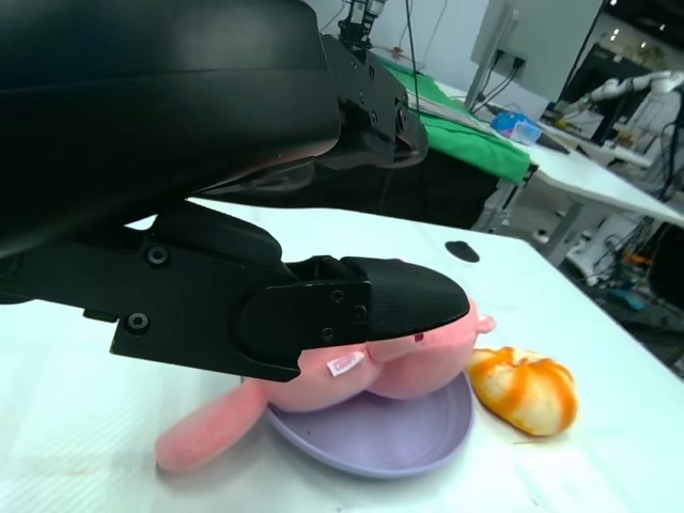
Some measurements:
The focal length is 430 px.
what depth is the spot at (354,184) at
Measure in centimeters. 97
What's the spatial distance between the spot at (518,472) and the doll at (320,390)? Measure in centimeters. 21
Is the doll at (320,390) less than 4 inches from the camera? nope
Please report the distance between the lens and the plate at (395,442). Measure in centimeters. 33
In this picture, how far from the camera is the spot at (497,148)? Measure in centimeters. 99
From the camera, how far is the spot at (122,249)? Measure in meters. 0.08
